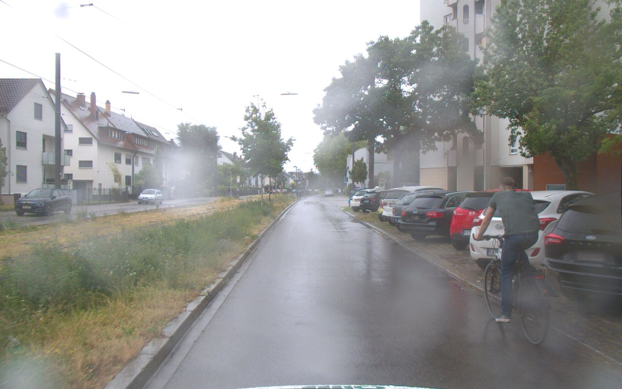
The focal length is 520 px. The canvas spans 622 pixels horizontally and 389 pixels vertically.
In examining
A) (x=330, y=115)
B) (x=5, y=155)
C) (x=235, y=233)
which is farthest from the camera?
(x=5, y=155)

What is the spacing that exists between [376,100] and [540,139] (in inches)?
306

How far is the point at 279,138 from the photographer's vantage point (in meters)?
30.6

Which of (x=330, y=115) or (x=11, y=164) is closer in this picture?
(x=330, y=115)

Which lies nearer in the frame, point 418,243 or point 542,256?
point 542,256

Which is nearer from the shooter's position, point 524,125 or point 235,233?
point 235,233

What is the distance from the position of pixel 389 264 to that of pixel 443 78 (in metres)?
18.1

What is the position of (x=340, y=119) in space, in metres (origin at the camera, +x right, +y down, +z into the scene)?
(1.24, -3.51, 26.78)

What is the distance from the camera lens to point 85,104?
6697 cm

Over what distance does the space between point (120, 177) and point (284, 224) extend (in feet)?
133

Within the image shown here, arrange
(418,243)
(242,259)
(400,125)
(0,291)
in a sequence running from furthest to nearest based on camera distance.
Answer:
(400,125) → (418,243) → (242,259) → (0,291)

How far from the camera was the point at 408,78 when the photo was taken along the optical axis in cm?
3286

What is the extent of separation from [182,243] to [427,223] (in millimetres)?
7637

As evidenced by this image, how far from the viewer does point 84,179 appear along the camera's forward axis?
60.7m

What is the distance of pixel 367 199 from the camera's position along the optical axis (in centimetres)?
3380

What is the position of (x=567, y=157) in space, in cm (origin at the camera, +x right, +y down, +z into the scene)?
(1057, -138, 2200)

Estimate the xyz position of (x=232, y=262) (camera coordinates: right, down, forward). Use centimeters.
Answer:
(-163, 132, 1016)

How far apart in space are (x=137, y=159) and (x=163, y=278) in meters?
70.6

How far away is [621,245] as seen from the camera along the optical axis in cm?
621

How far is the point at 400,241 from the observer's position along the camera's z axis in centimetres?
1600

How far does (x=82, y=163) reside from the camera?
200ft

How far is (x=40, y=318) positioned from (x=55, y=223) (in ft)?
58.8

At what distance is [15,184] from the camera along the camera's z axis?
4445 cm
